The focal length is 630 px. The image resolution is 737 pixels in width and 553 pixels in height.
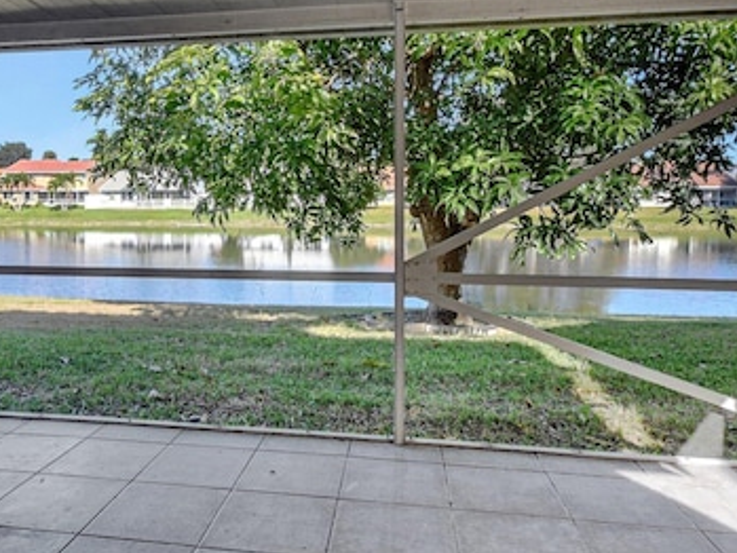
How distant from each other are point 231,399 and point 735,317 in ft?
12.6

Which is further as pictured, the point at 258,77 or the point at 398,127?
the point at 258,77

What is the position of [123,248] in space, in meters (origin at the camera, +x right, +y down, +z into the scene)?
(-1.79, -0.21, 4.36)

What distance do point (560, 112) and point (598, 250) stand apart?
1.18m

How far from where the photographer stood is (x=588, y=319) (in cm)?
595

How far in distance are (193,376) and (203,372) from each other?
4.0 inches

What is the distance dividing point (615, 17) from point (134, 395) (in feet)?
12.6

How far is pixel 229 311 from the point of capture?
20.0 ft

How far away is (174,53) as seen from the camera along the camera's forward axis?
422 cm

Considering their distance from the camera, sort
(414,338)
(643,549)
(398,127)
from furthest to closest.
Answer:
1. (414,338)
2. (398,127)
3. (643,549)

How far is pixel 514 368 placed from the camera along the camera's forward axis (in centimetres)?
510

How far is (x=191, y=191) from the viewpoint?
179 inches

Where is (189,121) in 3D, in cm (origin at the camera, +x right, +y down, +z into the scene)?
(-126, -109, 418)

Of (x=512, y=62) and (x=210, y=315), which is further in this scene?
(x=210, y=315)

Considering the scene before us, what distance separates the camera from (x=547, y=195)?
3.02 metres

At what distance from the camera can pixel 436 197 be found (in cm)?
412

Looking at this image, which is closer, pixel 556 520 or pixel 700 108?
pixel 556 520

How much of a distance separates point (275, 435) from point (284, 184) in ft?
5.66

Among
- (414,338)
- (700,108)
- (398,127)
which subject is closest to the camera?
(398,127)

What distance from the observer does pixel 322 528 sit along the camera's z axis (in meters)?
2.34

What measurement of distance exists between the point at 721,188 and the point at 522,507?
2.96 m

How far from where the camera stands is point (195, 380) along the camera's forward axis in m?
4.80

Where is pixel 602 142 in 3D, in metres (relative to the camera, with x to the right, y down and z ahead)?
(1.37, -0.81, 3.86)
